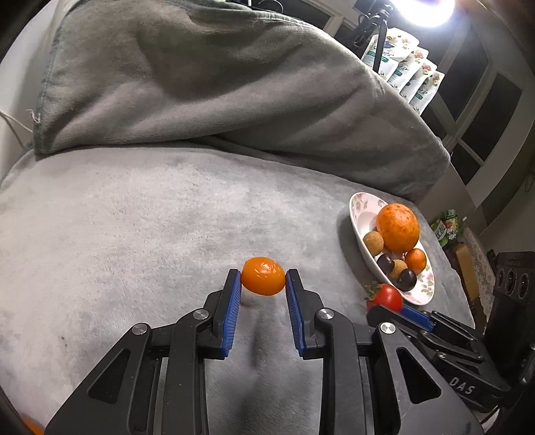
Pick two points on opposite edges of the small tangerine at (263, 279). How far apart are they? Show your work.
Physical span ≈ 2.3 cm
Opposite edges: (263, 256), (263, 295)
Apparent span = 295 − 256 = 39 px
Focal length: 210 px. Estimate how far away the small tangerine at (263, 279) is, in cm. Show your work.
Depth = focal length × physical span ÷ apparent span = 210 × 2.3 ÷ 39 = 12.4 cm
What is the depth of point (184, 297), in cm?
12.2
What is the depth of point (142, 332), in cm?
6.2
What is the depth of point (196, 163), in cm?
20.9
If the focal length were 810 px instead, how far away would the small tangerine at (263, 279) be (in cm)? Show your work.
Depth = focal length × physical span ÷ apparent span = 810 × 2.3 ÷ 39 = 47.8 cm
